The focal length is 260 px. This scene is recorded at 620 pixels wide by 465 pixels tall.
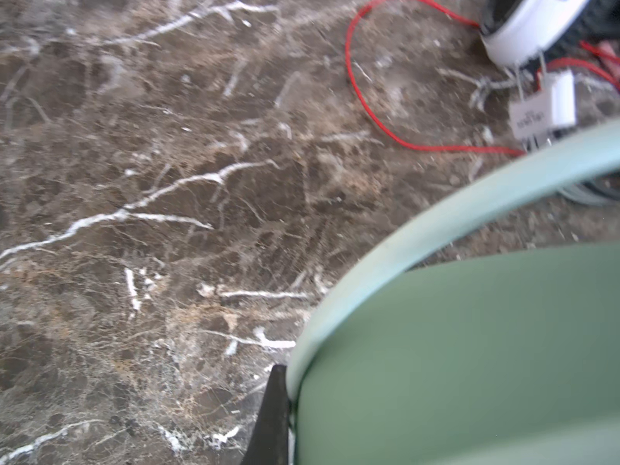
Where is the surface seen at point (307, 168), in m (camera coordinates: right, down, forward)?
(-0.003, -0.058, 0.255)

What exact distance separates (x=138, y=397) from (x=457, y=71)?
424mm

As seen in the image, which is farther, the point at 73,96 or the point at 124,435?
the point at 73,96

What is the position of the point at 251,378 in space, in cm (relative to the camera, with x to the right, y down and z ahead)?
(-5.5, 12.5, 23.6)

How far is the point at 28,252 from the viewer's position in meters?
0.242

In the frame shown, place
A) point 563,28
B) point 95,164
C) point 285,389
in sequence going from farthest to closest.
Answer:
point 95,164, point 563,28, point 285,389

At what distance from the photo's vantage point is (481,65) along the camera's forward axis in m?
0.267

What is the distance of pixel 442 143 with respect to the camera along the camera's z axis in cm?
25.9

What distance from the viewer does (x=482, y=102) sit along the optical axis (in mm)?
264

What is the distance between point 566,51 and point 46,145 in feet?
1.548

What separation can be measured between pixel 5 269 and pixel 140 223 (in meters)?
0.142

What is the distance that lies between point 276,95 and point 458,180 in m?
0.193

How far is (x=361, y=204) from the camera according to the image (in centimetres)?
25.3

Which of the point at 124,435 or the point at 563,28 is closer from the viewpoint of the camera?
the point at 563,28

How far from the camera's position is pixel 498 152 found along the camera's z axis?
0.260 metres

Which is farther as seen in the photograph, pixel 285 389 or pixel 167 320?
pixel 167 320

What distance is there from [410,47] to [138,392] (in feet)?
1.341

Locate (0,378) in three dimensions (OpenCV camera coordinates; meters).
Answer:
(-0.297, 0.130, 0.231)

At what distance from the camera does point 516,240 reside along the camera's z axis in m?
0.253

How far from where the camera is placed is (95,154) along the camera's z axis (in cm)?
25.2

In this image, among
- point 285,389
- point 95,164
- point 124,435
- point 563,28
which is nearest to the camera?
point 285,389

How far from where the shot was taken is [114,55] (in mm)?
261

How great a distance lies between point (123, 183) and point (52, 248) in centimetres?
9.1
